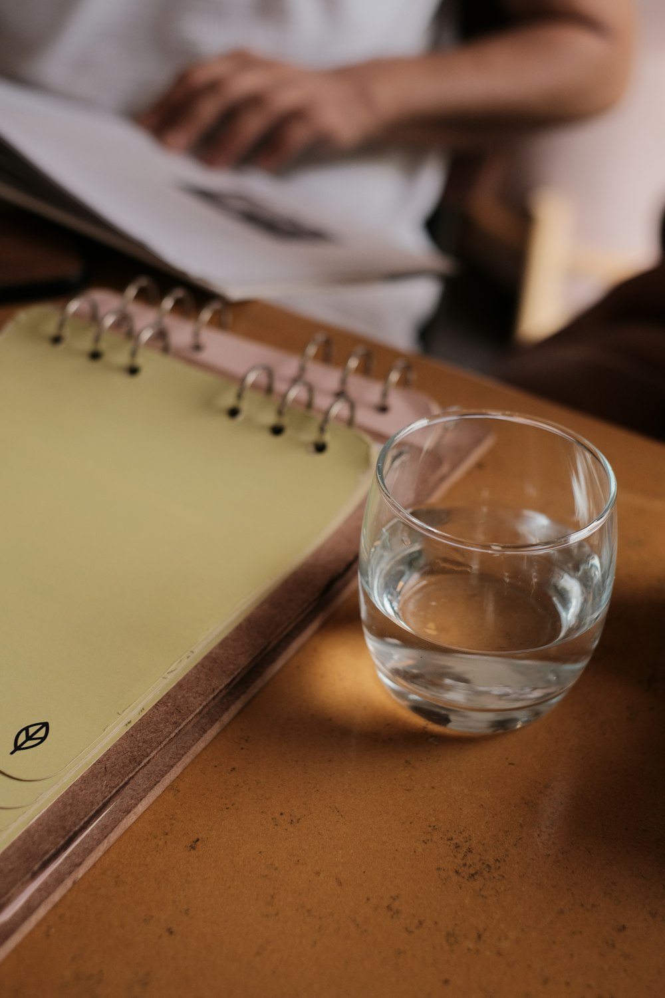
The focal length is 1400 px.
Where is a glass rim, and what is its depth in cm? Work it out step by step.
Location: (503, 418)
Endpoints: (377, 462), (614, 496)
Size in pixels = √((614 − 377)² + (496 − 462)²) = 239 px
Actual size ≈ 7.2 cm
Distance = focal length × actual size ÷ size in pixels = 1400 × 7.2 ÷ 239 = 42.2 cm
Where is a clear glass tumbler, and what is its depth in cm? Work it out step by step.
Location: (485, 566)
Endpoints: (465, 730), (503, 413)
Size in pixels = √((503 − 465)² + (730 − 413)²) = 319 px
Actual size ≈ 9.5 cm
Distance = focal length × actual size ÷ size in pixels = 1400 × 9.5 ÷ 319 = 41.7 cm
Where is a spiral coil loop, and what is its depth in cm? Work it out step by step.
Location: (330, 417)
Endpoints: (314, 449), (348, 396)
Size in pixels = √((348 − 314)² + (449 − 396)²) = 63 px
Actual size ≈ 2.3 cm
Distance = focal length × actual size ÷ size in pixels = 1400 × 2.3 ÷ 63 = 51.1 cm
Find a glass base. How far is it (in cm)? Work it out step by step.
Location: (469, 716)
Endpoints: (389, 692), (548, 712)
Size in pixels = √((548 − 389)² + (712 − 692)²) = 160 px
Actual size ≈ 4.7 cm
Distance = focal length × actual size ÷ size in pixels = 1400 × 4.7 ÷ 160 = 41.1 cm
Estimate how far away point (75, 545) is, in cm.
44.3
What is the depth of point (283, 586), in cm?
44.1
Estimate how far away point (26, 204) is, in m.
0.673
